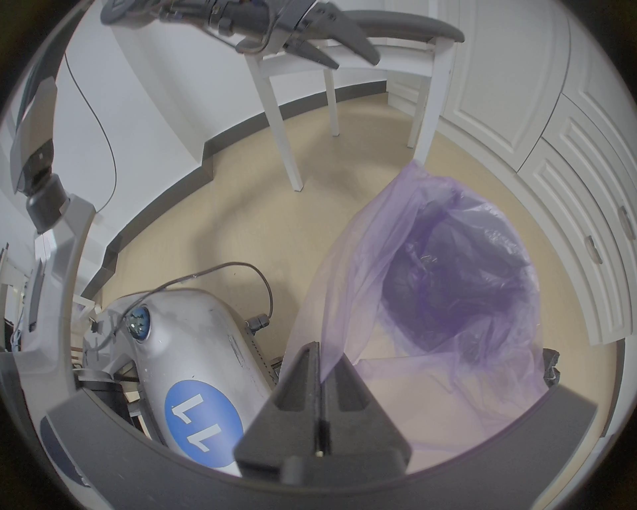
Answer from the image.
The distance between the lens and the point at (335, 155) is 61.2 cm.
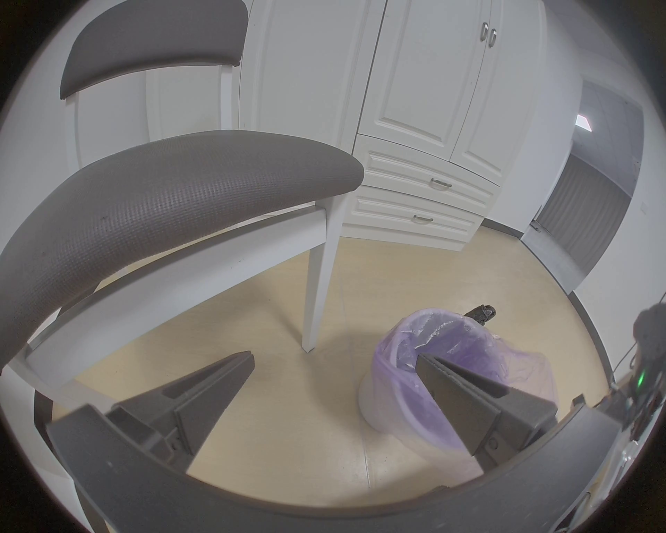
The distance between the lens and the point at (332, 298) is 58.3 cm.
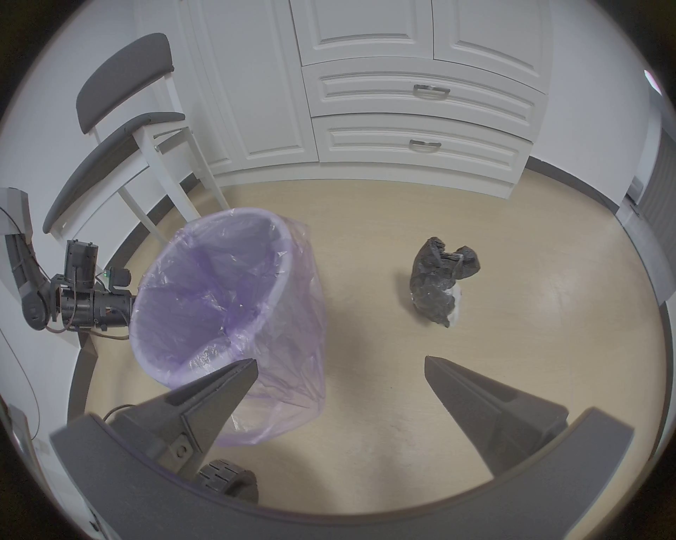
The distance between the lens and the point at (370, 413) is 26.1 cm.
